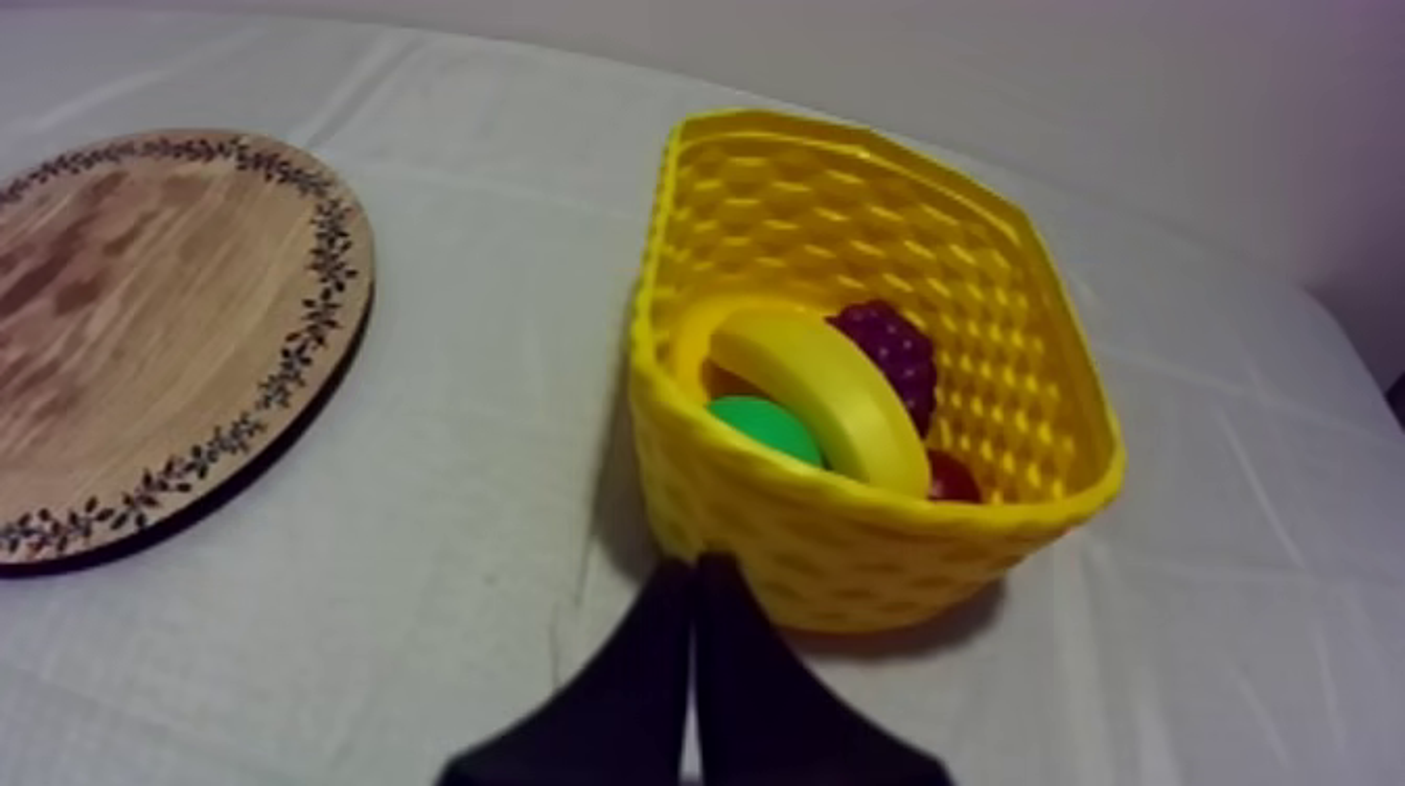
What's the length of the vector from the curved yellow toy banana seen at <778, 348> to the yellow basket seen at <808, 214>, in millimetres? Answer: 108 mm
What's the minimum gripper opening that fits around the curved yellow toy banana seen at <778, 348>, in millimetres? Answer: 35 mm
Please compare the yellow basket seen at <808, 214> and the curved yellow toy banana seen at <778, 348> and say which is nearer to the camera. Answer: the curved yellow toy banana
